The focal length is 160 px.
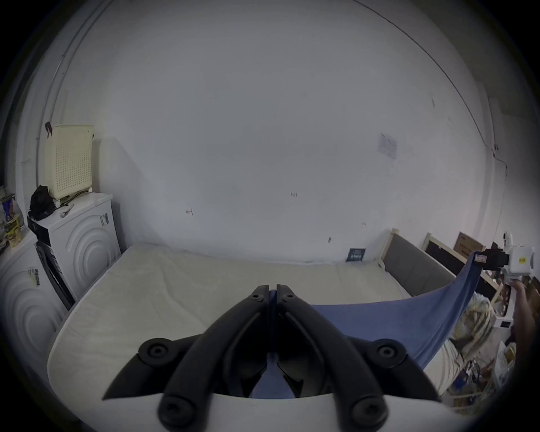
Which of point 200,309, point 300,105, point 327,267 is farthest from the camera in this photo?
point 327,267

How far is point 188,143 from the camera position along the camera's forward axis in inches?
31.87

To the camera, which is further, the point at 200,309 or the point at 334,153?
the point at 334,153

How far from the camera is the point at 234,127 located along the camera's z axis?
0.811 m

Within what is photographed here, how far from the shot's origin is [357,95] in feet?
2.558

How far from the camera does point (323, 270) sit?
102.3 centimetres

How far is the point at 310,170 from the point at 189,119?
2.638ft

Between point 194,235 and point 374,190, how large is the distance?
132.0cm

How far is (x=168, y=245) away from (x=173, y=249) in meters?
0.089

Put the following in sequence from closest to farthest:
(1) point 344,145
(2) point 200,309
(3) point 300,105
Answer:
(2) point 200,309, (3) point 300,105, (1) point 344,145

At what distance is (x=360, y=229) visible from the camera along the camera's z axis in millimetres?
1112

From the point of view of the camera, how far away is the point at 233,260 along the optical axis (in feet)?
3.215

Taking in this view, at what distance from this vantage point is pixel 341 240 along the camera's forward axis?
3.673ft

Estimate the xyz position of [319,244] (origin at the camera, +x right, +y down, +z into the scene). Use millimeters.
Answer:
(351, 199, 1107)

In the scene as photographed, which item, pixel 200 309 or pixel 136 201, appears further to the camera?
pixel 136 201

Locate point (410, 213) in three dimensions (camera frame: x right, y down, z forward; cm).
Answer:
(131.9, -2.5, 113.1)

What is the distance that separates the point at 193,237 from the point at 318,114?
112.9 centimetres

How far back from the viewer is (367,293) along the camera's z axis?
0.807 m

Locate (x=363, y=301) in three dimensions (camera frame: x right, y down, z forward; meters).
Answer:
(0.538, 0.490, 0.744)

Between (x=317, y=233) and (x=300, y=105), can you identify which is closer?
(x=300, y=105)

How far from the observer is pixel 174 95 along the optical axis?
0.685 meters

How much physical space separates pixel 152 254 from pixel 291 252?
0.930 m

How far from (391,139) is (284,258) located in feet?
4.026
